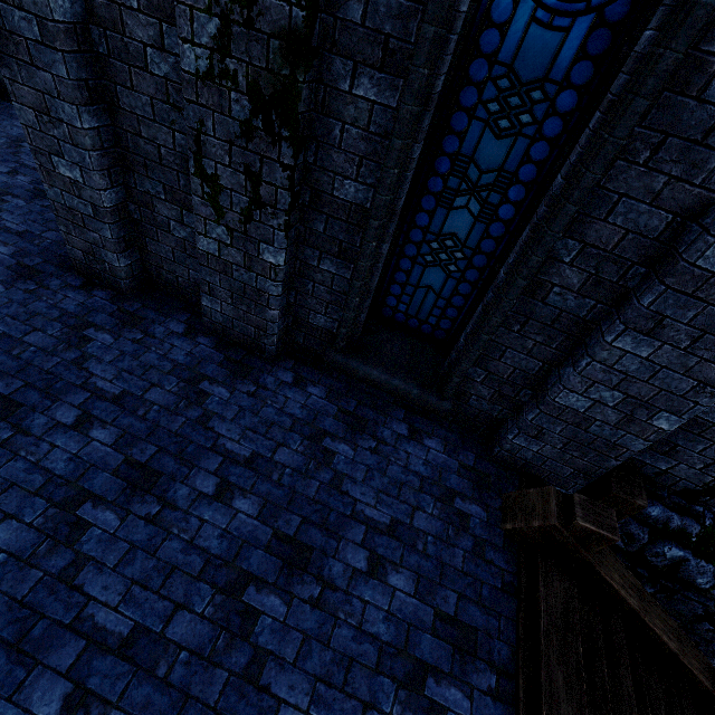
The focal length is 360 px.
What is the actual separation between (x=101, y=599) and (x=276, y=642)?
1283mm

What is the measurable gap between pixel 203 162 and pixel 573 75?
2.91 m

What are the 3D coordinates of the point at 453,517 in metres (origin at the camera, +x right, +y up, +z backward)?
(0.96, -1.60, -3.58)

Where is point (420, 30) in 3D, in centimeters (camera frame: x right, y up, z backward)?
(37, 193, -212)

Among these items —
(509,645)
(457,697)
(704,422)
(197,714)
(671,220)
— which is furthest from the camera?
(704,422)

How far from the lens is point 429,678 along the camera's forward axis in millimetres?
2666

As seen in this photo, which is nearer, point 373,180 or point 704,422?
point 373,180

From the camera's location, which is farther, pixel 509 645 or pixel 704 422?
pixel 704 422

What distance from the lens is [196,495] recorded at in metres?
3.16

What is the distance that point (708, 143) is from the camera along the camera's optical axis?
217 cm

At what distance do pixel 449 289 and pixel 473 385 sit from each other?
1089 millimetres

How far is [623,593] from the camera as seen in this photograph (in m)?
3.38

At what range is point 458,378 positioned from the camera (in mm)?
3609

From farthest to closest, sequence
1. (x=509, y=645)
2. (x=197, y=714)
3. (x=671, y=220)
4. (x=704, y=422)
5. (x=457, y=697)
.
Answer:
(x=704, y=422)
(x=509, y=645)
(x=457, y=697)
(x=671, y=220)
(x=197, y=714)

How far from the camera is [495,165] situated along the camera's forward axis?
2996 millimetres

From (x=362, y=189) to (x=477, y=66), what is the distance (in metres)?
1.18

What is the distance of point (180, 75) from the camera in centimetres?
298

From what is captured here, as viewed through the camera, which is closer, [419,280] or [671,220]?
[671,220]

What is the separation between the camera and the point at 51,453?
3117mm

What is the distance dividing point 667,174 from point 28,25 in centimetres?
489

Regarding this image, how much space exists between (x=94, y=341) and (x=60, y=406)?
34.7 inches

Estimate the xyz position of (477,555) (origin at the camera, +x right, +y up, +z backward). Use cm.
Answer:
(113, -187, -338)

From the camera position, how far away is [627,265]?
2.72 m
